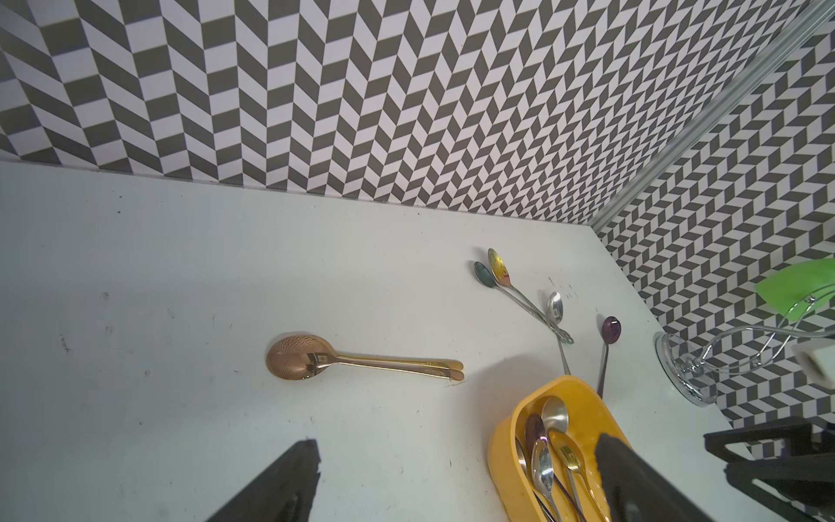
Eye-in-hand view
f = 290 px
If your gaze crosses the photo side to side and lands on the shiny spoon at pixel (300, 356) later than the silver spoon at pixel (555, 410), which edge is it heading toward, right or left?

Left.

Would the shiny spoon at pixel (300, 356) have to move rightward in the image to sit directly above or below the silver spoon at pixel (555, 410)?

Yes.

